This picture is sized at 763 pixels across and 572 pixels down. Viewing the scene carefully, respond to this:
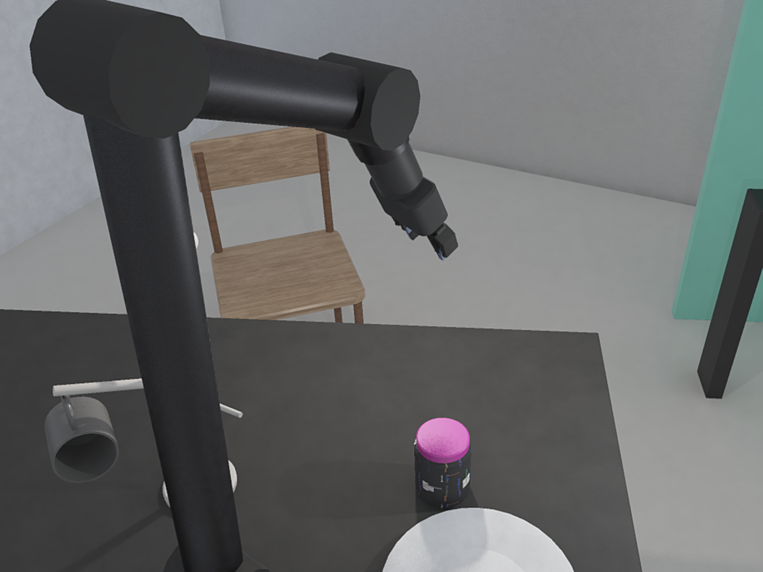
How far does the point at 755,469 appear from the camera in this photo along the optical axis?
2.218 m

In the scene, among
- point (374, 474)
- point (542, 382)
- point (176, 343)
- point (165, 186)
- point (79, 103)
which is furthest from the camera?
point (542, 382)

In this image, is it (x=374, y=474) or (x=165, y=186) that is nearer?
(x=165, y=186)

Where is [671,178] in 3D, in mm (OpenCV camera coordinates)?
(1346, -499, 3443)

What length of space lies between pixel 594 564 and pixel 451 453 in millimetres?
245

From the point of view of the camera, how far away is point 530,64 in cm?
348.6

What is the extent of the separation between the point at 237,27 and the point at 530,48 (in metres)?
1.743

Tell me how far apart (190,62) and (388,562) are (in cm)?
72.2

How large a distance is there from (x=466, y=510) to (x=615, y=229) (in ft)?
8.214

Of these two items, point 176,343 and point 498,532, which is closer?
point 176,343

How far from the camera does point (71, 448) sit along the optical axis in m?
1.039

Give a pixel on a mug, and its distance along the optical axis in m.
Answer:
(84, 448), 1.043 m

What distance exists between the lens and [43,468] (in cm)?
120.2

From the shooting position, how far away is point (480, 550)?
103.9 cm

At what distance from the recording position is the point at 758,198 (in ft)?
6.869

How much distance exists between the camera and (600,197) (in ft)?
11.692

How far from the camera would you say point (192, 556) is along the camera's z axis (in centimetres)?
84.0

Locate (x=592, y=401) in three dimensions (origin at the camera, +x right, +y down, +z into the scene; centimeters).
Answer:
(36.1, 19.8, 126.7)
